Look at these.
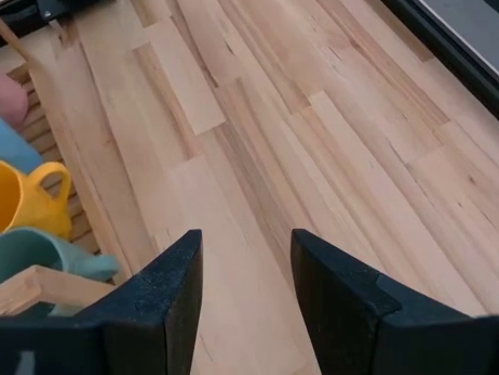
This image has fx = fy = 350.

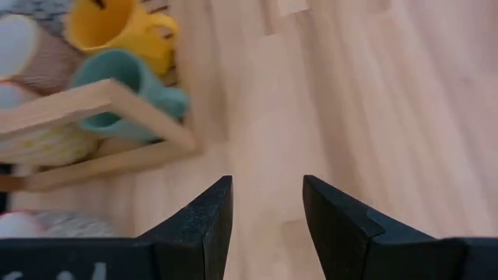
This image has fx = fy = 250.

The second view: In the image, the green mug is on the left.
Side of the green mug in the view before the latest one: left.
